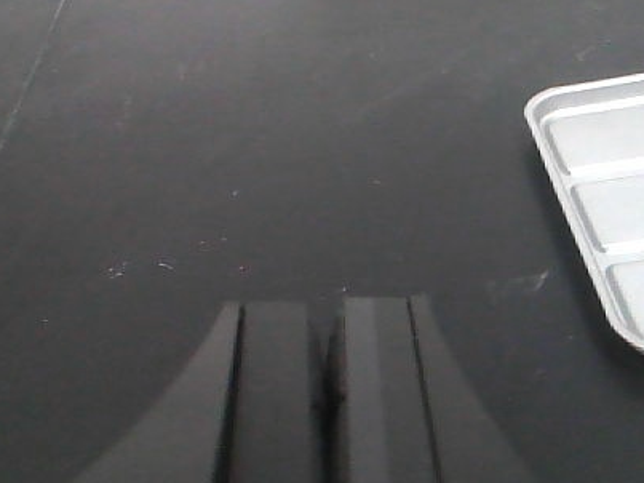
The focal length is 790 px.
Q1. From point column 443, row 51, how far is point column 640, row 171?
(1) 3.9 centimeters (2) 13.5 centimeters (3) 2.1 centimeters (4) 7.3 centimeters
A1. 2

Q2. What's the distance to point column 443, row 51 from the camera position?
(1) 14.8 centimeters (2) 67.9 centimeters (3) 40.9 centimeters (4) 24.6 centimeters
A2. 3

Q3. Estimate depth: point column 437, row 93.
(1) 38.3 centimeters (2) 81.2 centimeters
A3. 1

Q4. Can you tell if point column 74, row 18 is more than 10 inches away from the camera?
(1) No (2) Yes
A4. 2

